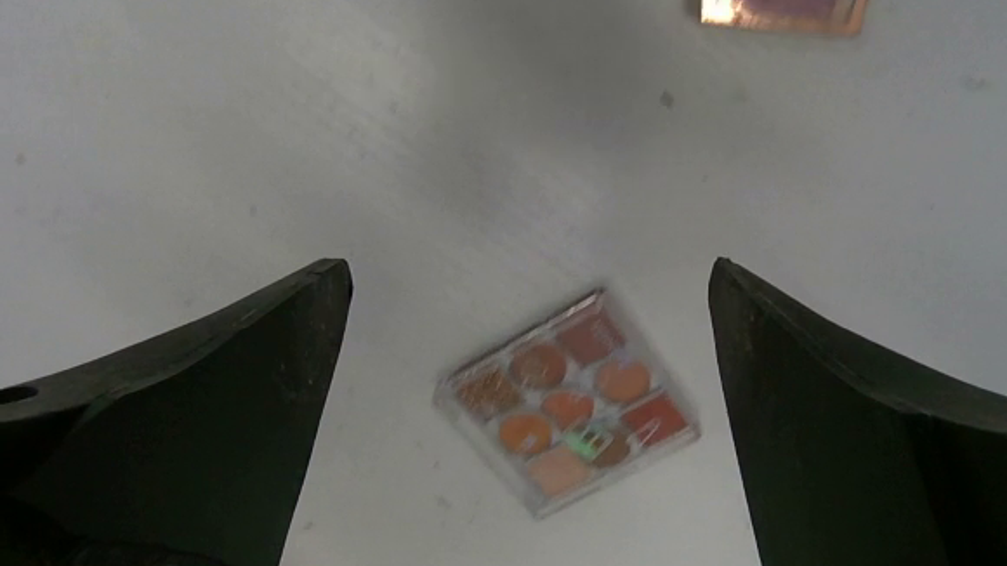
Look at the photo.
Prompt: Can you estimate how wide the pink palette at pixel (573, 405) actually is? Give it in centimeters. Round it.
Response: About 7 centimeters.

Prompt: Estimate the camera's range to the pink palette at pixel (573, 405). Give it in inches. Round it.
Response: About 9 inches.

